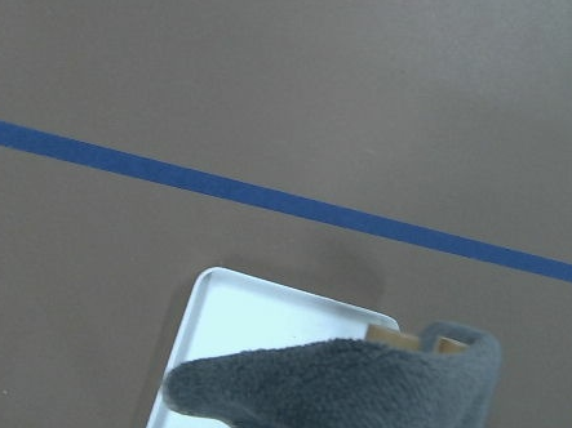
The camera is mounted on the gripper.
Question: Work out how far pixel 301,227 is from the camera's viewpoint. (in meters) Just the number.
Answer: 0.311

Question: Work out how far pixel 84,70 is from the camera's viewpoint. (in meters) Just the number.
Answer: 0.278

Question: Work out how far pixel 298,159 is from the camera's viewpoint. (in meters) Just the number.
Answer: 0.310

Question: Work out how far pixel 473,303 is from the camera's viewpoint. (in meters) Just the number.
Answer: 0.343

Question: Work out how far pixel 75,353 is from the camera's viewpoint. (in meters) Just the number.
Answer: 0.278

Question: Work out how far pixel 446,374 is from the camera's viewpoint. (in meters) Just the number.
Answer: 0.157

